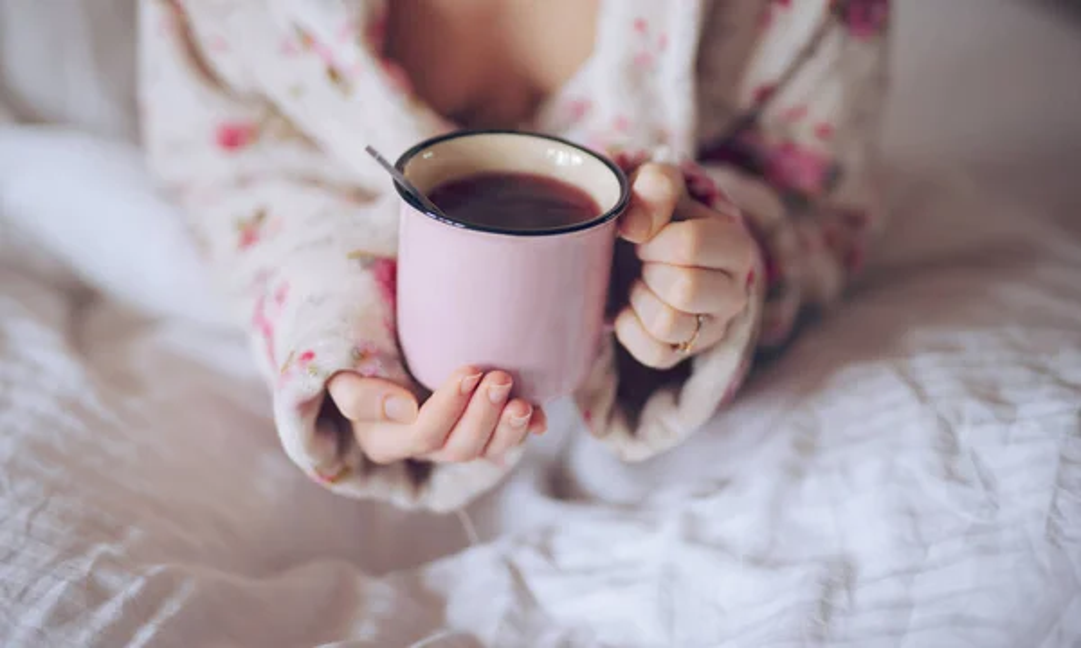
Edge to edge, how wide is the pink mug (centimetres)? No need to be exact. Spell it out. Eight centimetres.
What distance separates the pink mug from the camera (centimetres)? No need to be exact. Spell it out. Fifty centimetres.
